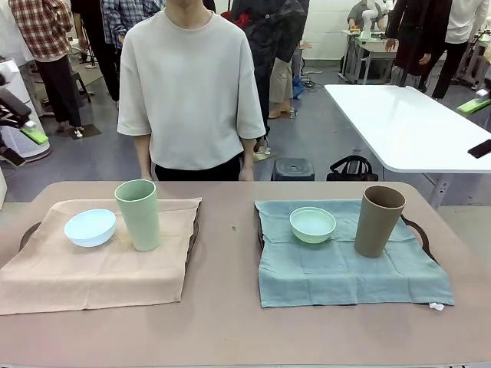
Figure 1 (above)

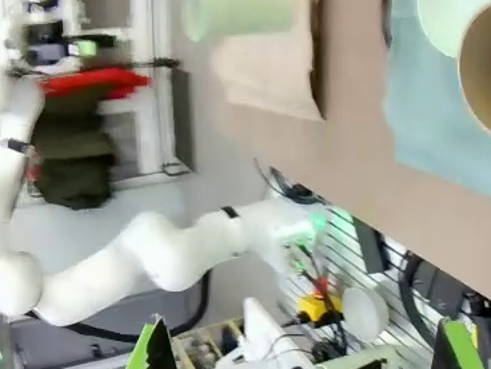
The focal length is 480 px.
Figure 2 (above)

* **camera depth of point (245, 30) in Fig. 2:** 70.7cm
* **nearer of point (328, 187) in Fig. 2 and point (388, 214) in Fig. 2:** Point (388, 214) in Fig. 2
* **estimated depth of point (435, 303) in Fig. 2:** 74.9cm
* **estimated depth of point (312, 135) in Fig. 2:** 76.8cm
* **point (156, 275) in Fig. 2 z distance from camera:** 95.4cm
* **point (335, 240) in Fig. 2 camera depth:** 102.5cm
